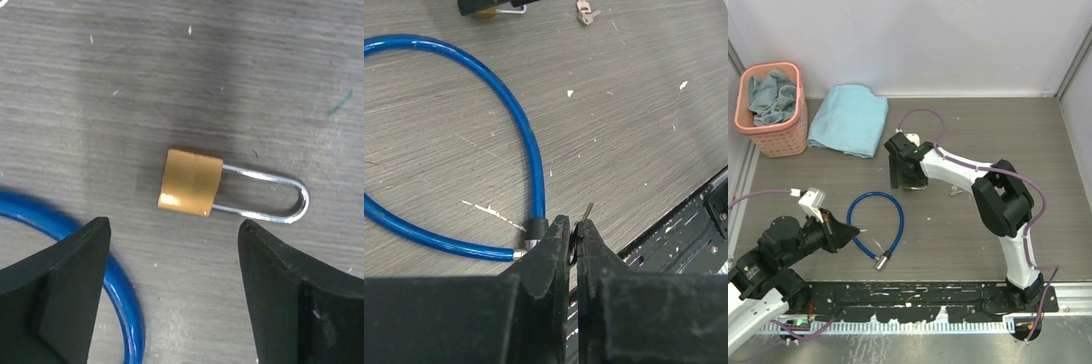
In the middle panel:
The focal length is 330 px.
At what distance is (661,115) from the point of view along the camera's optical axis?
0.465m

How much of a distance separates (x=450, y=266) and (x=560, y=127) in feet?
0.608

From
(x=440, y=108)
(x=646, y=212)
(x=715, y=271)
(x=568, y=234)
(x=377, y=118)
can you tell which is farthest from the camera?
(x=715, y=271)

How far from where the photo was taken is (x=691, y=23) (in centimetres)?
56.8

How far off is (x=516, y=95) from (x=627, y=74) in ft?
0.600

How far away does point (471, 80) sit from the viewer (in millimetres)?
329

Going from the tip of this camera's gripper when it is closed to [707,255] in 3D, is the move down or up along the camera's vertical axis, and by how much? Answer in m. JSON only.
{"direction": "down", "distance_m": 0.084}

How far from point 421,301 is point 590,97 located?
39.2cm

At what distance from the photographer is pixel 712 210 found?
1.505ft

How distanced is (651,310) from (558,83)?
375 millimetres

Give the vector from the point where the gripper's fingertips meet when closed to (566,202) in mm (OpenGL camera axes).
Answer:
(11, -4, -201)

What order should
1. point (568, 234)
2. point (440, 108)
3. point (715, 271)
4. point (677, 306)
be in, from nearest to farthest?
1. point (677, 306)
2. point (568, 234)
3. point (440, 108)
4. point (715, 271)

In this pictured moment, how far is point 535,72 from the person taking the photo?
0.370 metres

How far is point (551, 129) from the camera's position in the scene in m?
0.363

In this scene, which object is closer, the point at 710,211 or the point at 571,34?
the point at 571,34

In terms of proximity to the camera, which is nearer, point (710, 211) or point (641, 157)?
point (641, 157)

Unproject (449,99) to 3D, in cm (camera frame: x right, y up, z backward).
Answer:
(-8.9, 7.6, -31.3)

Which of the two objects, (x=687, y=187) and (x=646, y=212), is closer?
(x=646, y=212)

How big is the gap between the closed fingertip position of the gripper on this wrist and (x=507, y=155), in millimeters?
192

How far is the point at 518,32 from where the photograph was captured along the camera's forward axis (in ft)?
1.217

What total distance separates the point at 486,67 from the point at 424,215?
156 mm

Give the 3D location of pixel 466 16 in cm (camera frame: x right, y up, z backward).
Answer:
(-8.1, 17.0, -34.5)

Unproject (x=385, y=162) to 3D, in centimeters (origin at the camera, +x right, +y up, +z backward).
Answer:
(-12.8, 1.6, -27.5)

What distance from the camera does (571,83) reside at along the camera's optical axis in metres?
0.392

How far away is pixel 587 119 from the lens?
1.282 ft

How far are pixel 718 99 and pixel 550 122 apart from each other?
366 mm

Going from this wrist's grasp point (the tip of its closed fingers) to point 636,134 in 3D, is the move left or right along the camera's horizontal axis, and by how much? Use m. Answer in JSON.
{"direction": "right", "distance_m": 0.109}
